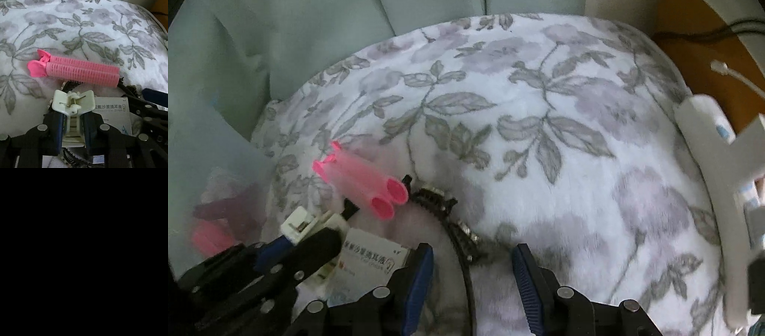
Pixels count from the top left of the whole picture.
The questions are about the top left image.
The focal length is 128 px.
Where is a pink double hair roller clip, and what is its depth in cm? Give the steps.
Position in the image: (76, 70)
Endpoints: (28, 62), (119, 74)
Apparent size = sqrt((119 - 28)^2 + (74 - 62)^2) = 92 px
True size: about 10.4 cm
Depth = focal length * true size / apparent size = 128 * 10.4 / 92 = 14.5 cm
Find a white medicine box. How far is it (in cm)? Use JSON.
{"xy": [111, 108], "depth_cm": 12.1}
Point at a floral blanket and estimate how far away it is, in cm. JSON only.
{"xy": [51, 27], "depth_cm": 21.1}
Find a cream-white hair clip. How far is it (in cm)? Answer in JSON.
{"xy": [73, 104], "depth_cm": 10.4}
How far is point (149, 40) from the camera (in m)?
0.243
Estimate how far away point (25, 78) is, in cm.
15.7
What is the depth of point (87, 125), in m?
0.081
